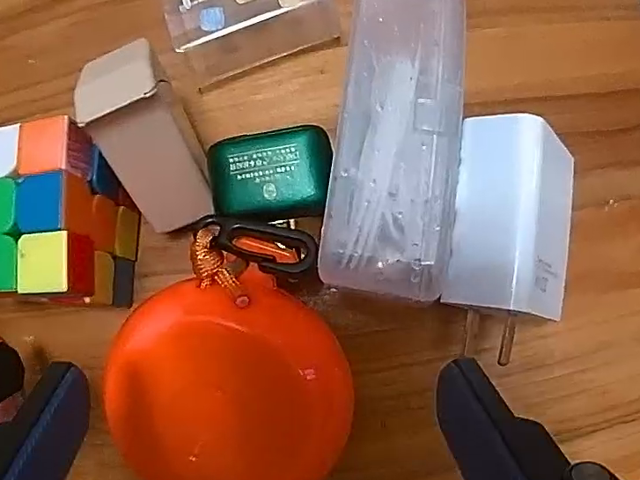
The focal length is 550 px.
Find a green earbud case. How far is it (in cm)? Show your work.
Location: (271, 169)
Endpoints: (266, 132), (278, 221)
Apparent size = √((278 − 266)² + (221 − 132)²) = 90 px
Actual size ≈ 2.6 cm
Distance from the camera = focal length × actual size / apparent size = 550 × 2.6 / 90 = 15.9 cm
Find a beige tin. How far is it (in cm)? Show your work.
Location: (139, 134)
Endpoints: (106, 160), (187, 117)
Apparent size = √((187 − 106)² + (160 − 117)²) = 92 px
Actual size ≈ 2.7 cm
Distance from the camera = focal length × actual size / apparent size = 550 × 2.7 / 92 = 16.1 cm
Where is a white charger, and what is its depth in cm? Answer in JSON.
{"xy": [513, 209], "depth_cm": 13.2}
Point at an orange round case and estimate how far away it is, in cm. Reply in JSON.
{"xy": [229, 398], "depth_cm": 13.7}
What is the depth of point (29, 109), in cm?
21.9
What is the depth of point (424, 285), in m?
0.127
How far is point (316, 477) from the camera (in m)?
0.139
